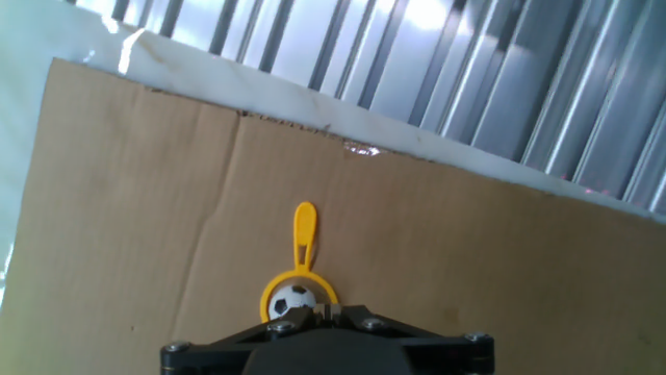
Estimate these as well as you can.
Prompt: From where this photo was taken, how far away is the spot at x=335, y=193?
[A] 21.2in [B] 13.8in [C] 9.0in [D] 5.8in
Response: [B] 13.8in

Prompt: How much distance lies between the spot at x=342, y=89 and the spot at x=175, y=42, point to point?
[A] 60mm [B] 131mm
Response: [B] 131mm

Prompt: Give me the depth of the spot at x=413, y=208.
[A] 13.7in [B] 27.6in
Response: [A] 13.7in

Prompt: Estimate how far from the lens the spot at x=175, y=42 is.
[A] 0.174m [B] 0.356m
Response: [B] 0.356m

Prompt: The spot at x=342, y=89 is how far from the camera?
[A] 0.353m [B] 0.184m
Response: [A] 0.353m

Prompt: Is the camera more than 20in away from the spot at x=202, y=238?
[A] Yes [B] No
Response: [B] No

